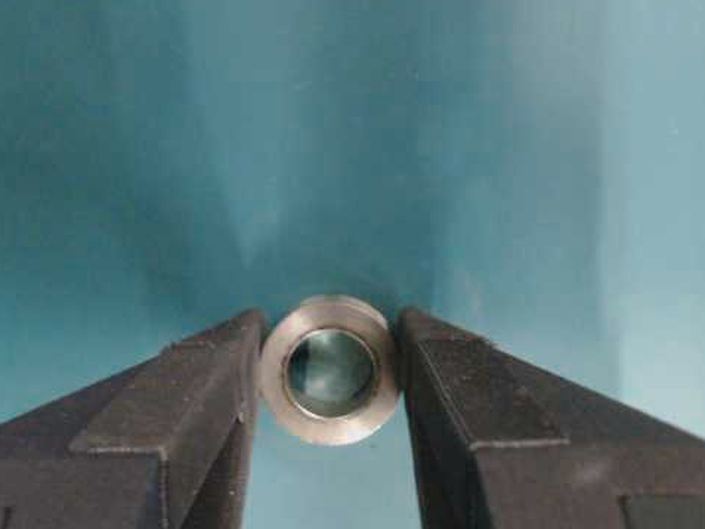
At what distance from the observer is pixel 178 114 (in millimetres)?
152

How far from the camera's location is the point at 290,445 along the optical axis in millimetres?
163

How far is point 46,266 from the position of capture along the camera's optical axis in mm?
154

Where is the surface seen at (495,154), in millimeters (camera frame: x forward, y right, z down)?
(154, 23, -18)

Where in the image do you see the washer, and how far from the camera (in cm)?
(328, 426), 17.0 cm

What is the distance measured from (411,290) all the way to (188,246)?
3.8 cm

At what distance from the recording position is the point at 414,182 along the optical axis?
15.4 centimetres

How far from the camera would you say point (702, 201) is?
0.160 meters

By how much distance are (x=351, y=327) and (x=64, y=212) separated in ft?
0.173

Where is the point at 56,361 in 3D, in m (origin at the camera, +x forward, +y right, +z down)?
(0.156, -0.049, 0.016)

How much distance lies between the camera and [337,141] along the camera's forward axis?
15.3cm

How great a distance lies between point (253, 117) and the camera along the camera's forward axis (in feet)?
0.499

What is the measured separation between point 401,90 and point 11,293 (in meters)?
0.072

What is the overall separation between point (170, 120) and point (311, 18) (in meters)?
0.028

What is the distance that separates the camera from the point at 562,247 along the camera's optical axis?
0.156 m
